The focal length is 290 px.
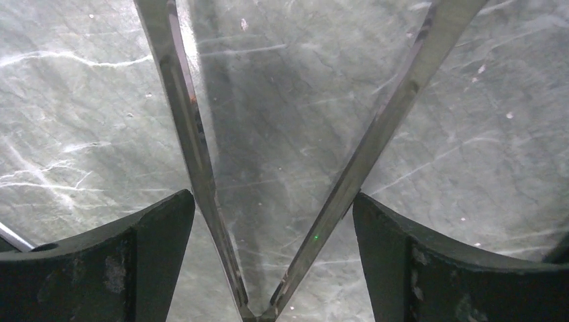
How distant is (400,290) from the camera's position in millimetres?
88

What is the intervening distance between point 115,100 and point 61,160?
52mm

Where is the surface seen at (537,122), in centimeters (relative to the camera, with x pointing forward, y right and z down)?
(12.6, 11.1, -1.8)

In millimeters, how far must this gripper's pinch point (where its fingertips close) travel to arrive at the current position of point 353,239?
57

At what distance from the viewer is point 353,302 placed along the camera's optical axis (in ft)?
0.647

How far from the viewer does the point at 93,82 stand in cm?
12.9

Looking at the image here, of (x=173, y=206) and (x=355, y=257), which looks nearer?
(x=173, y=206)

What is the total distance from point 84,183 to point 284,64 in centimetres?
12.8

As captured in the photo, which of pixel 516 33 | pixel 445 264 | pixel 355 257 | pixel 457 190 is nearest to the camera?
pixel 445 264

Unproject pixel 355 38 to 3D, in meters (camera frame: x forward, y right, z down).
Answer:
(0.113, 0.028, -0.049)

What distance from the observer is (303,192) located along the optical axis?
0.500 feet

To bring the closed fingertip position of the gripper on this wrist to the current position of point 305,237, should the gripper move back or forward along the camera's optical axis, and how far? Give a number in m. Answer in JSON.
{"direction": "forward", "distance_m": 0.020}

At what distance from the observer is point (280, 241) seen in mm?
172

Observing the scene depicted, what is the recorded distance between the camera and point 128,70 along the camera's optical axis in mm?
125

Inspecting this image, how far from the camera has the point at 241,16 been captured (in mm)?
112

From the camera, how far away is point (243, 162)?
145 mm

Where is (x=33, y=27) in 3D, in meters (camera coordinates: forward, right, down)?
(0.118, -0.103, -0.056)

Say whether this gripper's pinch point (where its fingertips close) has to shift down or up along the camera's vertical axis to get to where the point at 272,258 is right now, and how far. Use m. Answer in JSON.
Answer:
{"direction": "down", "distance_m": 0.042}

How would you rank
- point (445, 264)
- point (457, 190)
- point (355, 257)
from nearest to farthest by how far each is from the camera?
point (445, 264)
point (457, 190)
point (355, 257)

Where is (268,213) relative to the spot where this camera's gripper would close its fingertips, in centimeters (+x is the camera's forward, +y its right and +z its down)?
(1.2, -0.3, 1.1)

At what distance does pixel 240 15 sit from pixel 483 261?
11.1 centimetres

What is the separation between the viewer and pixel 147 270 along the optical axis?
101mm

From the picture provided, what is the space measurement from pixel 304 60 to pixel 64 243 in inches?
4.05

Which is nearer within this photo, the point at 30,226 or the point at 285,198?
the point at 285,198

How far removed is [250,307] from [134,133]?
0.145 metres

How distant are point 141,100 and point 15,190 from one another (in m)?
0.104

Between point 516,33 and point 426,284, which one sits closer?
point 426,284
